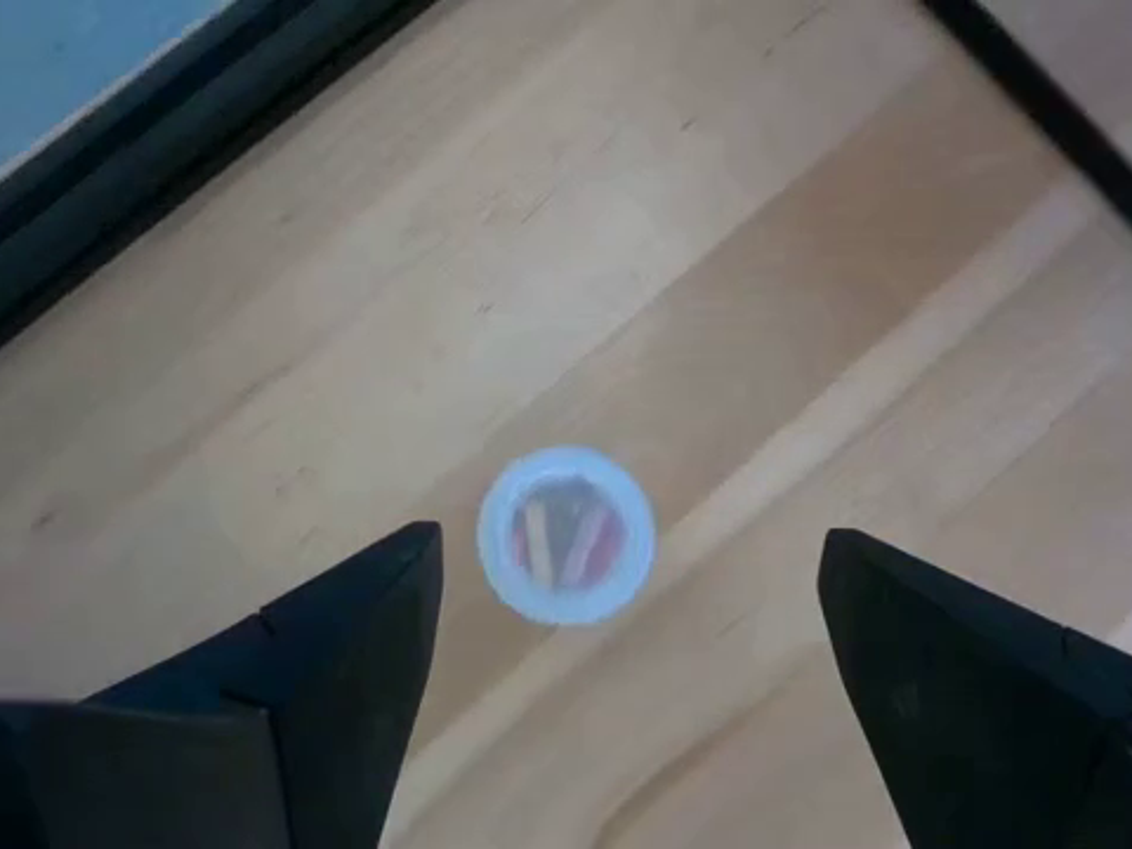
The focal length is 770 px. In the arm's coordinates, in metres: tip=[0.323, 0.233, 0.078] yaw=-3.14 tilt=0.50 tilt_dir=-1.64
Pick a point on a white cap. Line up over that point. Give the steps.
White cap: pixel (588, 545)
Going straight down, the gripper lands at: (618, 561)
Gap right in the image ~ -0.005 m
Gap up in the image ~ 0.003 m
Image right, in the arm's axes = (cos(yaw), sin(yaw)) = (cos(-3.14), sin(-3.14)) = (-1.000, -0.002)
Image up, in the arm's axes = (-sin(yaw), cos(yaw)) = (0.002, -1.000)
Move = gap right * image right + gap up * image up = -0.005 * (-1.000, -0.002) + 0.003 * (0.002, -1.000) = (0.005, -0.003) m
Target = tip + move = (0.323, 0.233) + (0.005, -0.003) = (0.328, 0.230) m
Distance to move = sqrt(0.005**2 + (-0.003)**2) = 0.006 m
Lined up to begin with (within 0.02 m)? 0.006 < 0.02, so yes
